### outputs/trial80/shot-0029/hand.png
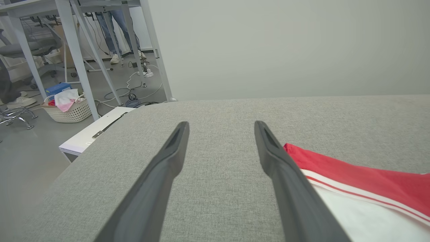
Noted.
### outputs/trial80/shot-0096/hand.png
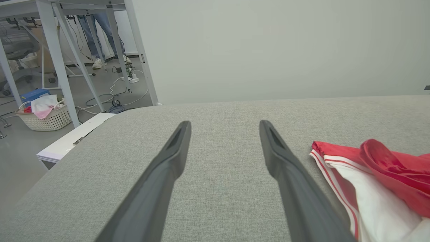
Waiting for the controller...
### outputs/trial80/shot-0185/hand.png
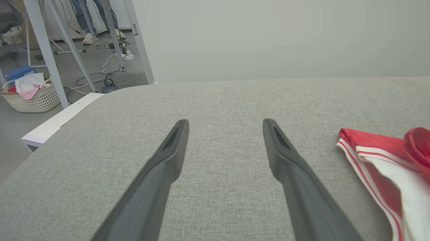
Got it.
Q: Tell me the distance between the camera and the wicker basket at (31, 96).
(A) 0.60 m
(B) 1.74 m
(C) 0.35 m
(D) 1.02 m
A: D
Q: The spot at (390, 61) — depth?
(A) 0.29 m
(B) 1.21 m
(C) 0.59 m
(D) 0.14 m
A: C
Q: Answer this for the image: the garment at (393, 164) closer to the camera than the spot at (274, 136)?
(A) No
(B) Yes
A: A
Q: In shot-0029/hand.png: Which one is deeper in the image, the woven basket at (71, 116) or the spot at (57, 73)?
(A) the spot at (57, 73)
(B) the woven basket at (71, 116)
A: A
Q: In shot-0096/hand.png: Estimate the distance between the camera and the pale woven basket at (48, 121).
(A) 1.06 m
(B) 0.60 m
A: A
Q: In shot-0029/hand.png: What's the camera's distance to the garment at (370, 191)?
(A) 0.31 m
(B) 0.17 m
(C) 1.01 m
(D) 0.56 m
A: B
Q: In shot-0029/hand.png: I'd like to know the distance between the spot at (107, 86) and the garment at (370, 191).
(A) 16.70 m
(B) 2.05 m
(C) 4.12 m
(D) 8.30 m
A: B
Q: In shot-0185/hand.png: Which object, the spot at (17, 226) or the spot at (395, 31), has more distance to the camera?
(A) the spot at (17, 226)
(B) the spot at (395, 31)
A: B
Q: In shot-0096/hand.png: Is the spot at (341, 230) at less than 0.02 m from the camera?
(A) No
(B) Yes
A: A
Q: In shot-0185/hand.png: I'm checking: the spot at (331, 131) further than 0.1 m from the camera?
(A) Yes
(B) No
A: A
